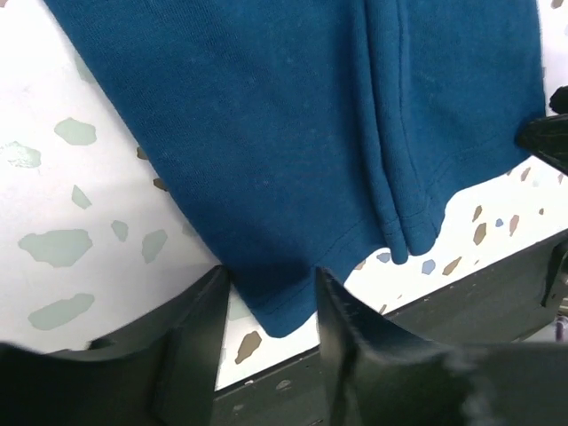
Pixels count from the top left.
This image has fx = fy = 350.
[request] If I'm looking through this camera, how far away is the spot at pixel 297,390? Answer in mm. Just the number.
[reply] 205
[request] In this picture, how far from the camera is the navy t-shirt @ 293,160? Answer in mm. Just the number.
[reply] 141
[request] How far away from the viewer does the spot at pixel 157,284 sit? Answer in mm. Just the number.
[reply] 138
[request] Who's farther from the camera here, the spot at pixel 207,23 or the spot at pixel 188,371?
[reply] spot at pixel 207,23
